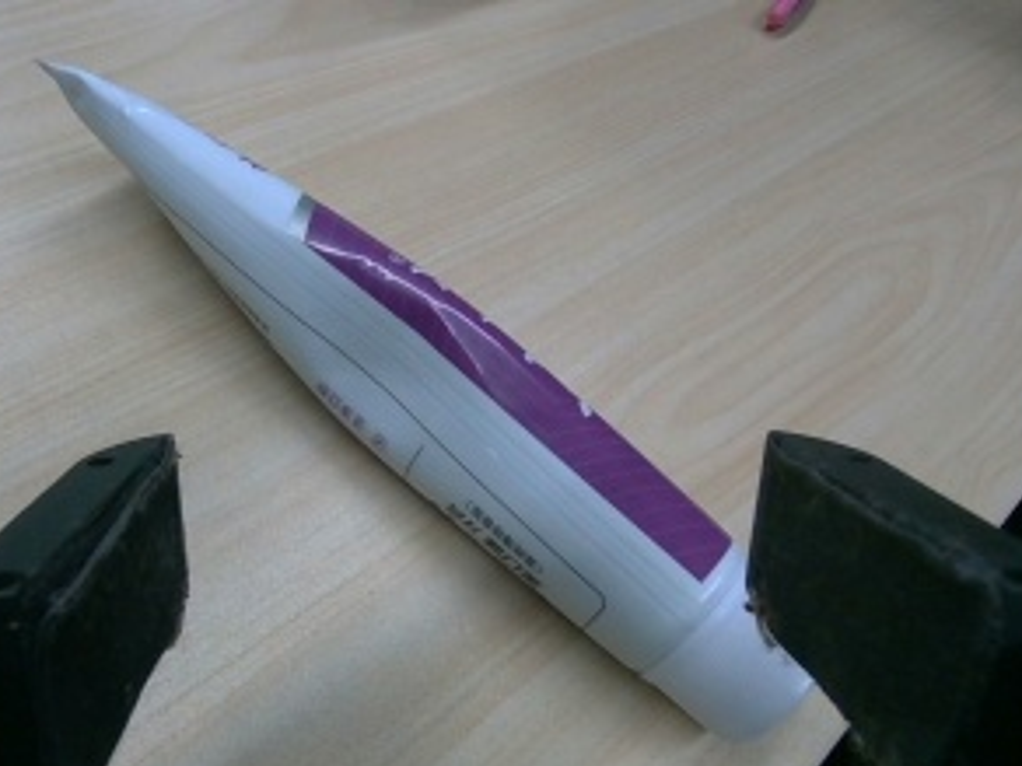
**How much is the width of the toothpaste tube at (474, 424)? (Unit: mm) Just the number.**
35

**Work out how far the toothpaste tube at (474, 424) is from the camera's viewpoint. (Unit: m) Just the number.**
0.139

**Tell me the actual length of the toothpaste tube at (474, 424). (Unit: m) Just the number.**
0.193

